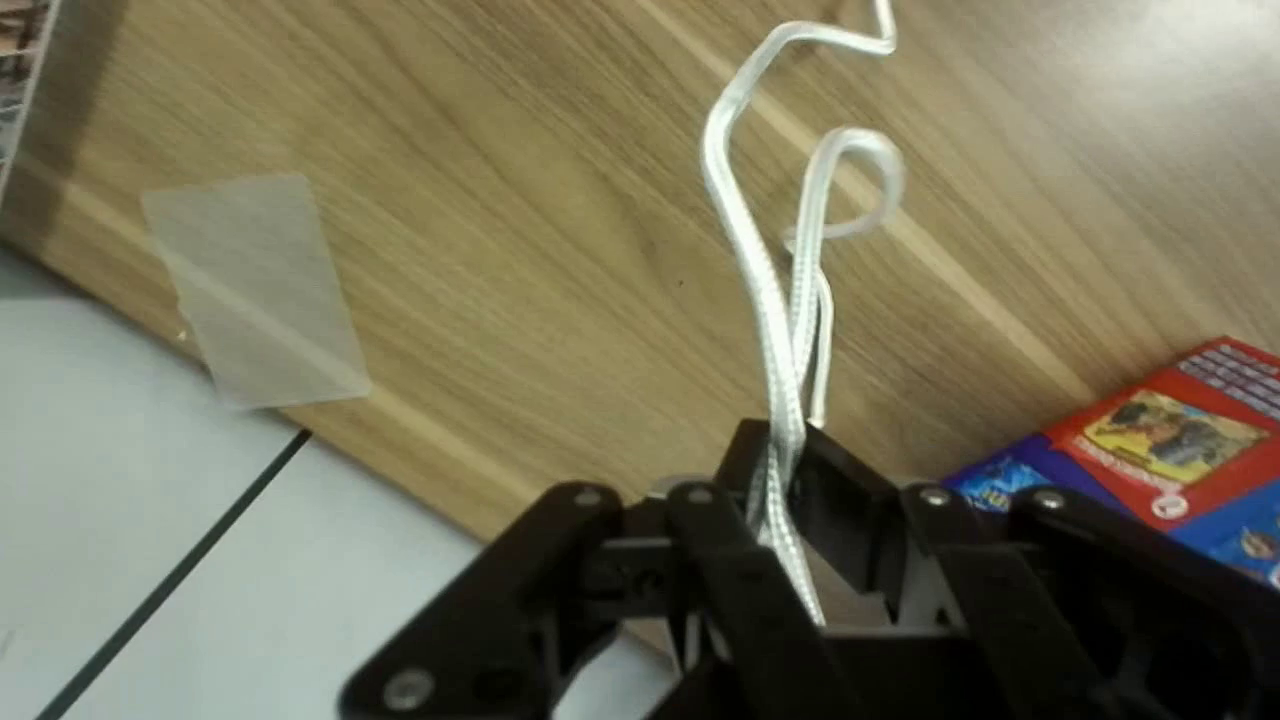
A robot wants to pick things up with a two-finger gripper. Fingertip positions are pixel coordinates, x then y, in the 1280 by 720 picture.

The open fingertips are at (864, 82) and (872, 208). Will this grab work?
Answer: Yes

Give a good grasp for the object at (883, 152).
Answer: [[852, 158], [885, 122]]

